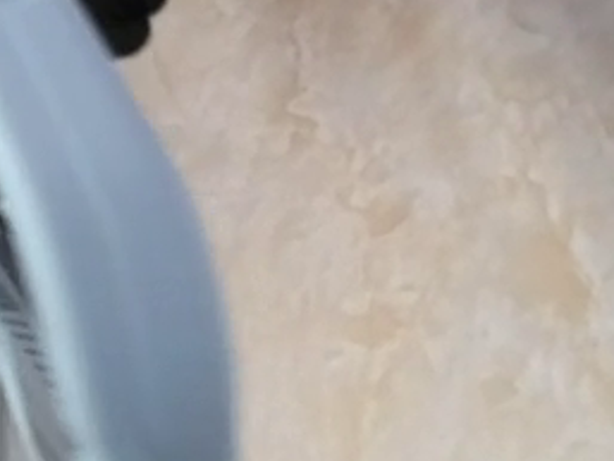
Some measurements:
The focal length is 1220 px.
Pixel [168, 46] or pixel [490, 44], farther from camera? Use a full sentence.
Checking pixel [168, 46] against pixel [490, 44], the farther from the camera turns out to be pixel [168, 46].

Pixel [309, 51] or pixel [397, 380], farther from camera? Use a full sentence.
Checking pixel [309, 51] against pixel [397, 380], the farther from the camera turns out to be pixel [309, 51].

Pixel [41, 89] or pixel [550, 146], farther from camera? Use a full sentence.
Checking pixel [41, 89] against pixel [550, 146], the farther from the camera turns out to be pixel [550, 146].

